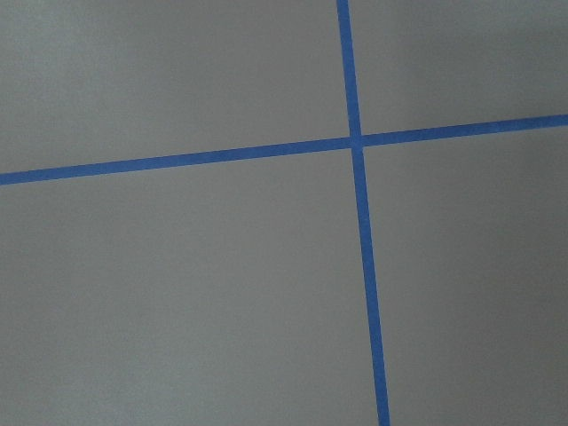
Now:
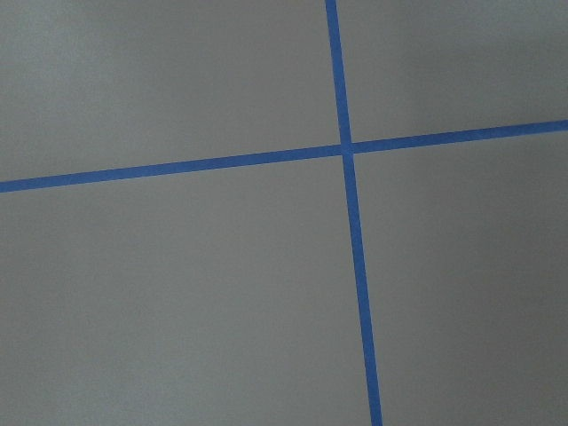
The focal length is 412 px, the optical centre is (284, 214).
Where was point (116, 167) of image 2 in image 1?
[115, 159]
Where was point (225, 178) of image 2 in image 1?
[229, 172]
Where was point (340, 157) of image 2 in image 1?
[349, 150]
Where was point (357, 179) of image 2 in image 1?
[366, 174]
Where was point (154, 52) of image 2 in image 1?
[154, 39]
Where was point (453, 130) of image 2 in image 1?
[466, 122]
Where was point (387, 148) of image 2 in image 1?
[398, 141]
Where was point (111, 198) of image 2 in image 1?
[109, 192]
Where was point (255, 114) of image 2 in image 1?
[260, 105]
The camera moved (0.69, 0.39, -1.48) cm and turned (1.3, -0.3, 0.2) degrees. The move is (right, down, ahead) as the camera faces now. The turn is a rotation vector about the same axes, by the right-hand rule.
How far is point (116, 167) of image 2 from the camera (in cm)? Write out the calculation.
In image 1: (115, 159)
Lens distortion: small
Corrected for the turn = (115, 159) rotated by (-1.3, 0.3, -0.2) degrees = (118, 169)
Parallax in x = 118 - 116 = 2 px, too small to triangulate
Depth by eye ≈ 38.2 cm
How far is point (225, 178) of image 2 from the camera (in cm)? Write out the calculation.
In image 1: (229, 172)
Lens distortion: small
Corrected for the turn = (229, 172) rotated by (-1.3, 0.3, -0.2) degrees = (231, 182)
Parallax in x = 231 - 225 = 6 px, too small to triangulate
Depth by eye ≈ 37.9 cm
